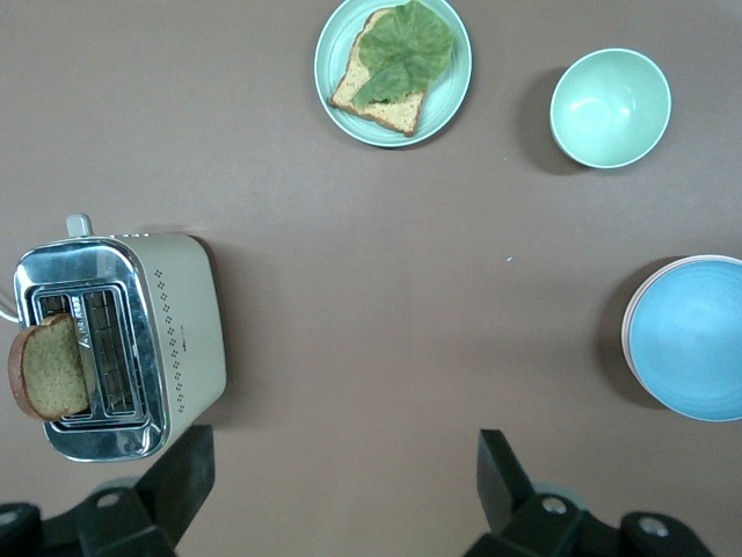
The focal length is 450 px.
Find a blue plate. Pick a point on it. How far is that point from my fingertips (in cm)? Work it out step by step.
Where the fingertips would meet: pixel (346, 453), depth ~ 16.4 cm
Blue plate: pixel (684, 316), depth ~ 57.8 cm
Forward = object depth - fingertip depth = 57.8 - 16.4 = 41.4 cm
Right of the fingertips ~ 41.3 cm
Down from the fingertips ~ -2.0 cm
Straight-line distance = sqrt(forward**2 + right**2 + down**2) = sqrt(41.4**2 + 41.3**2 + (-2.0)**2) = 58.5 cm
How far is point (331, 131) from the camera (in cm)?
60.3
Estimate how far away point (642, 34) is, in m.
0.553
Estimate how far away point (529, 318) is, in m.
0.609
